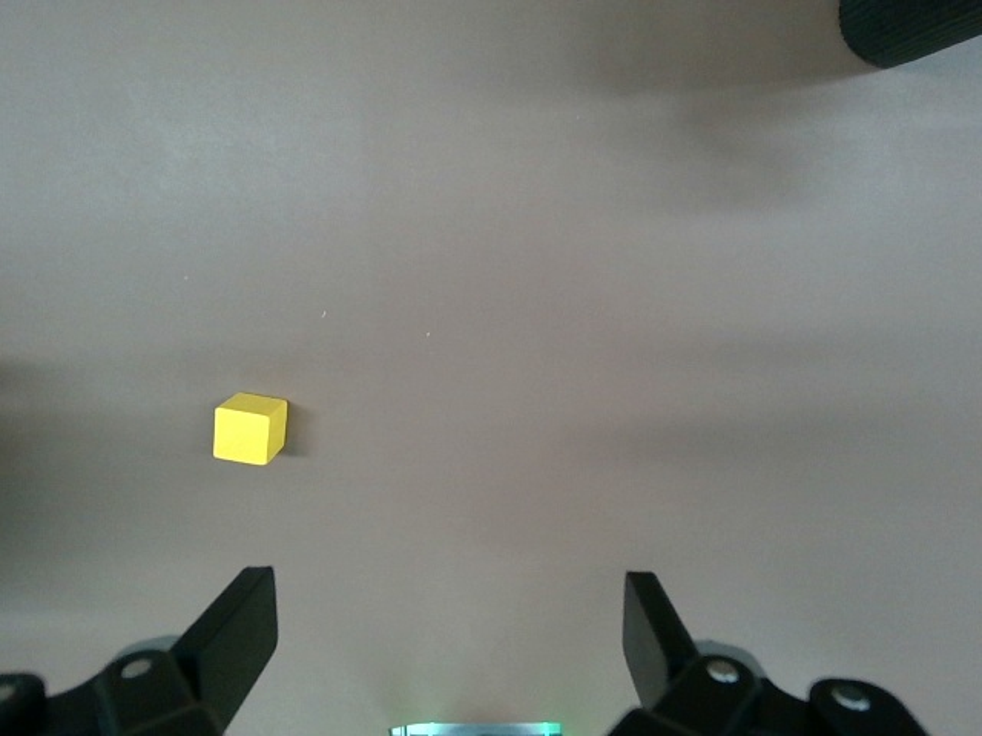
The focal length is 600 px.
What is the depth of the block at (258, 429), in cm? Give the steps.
True span: about 6.1 cm
Opposite edges: (215, 425), (284, 432)
Span in the image = sqrt((284 - 215)^2 + (432 - 425)^2) = 69 px
Distance = focal length * true span / span in the image = 600 * 6.1 / 69 = 53.0 cm
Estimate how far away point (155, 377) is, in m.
0.57
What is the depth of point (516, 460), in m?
0.59
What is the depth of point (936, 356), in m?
0.56
